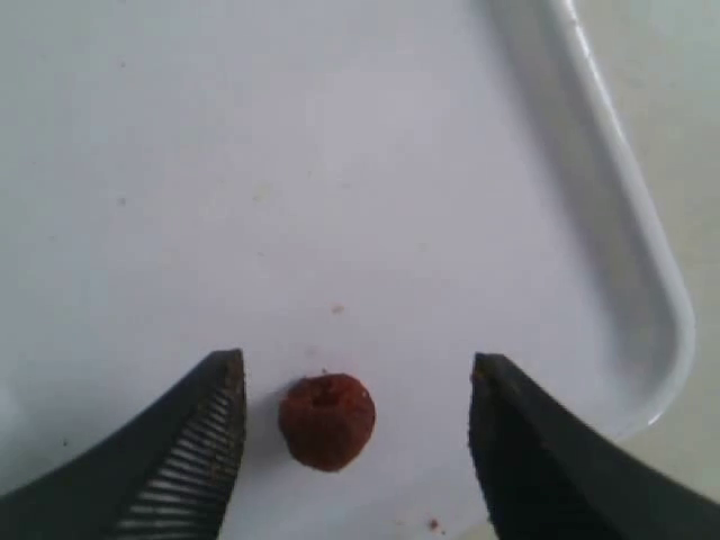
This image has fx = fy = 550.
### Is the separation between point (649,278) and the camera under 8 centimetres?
no

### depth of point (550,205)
approximately 16 centimetres

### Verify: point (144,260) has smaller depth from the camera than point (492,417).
no

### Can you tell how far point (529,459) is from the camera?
approximately 9 centimetres

